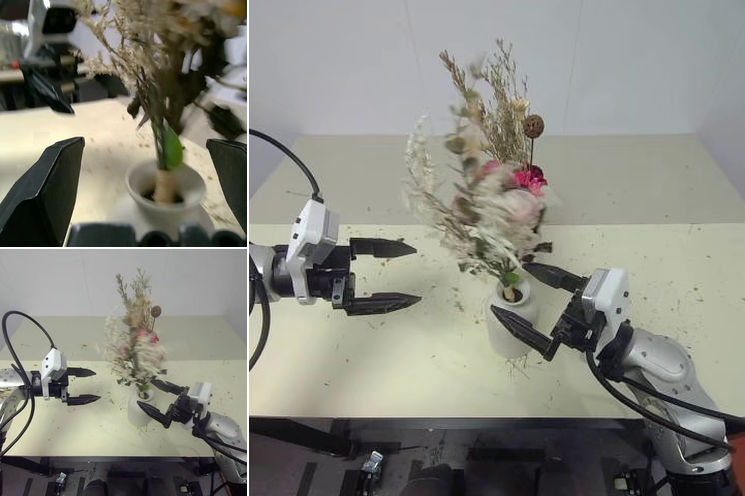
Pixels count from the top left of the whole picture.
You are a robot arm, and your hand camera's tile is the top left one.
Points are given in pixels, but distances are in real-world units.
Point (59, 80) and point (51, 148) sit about 16cm from each other.
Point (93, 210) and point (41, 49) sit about 22cm from each other.
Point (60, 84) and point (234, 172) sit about 19cm from each other.
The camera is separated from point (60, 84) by 22cm.
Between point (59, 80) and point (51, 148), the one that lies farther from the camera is point (59, 80).
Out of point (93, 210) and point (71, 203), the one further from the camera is point (93, 210).
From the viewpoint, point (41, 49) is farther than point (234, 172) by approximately 14cm.
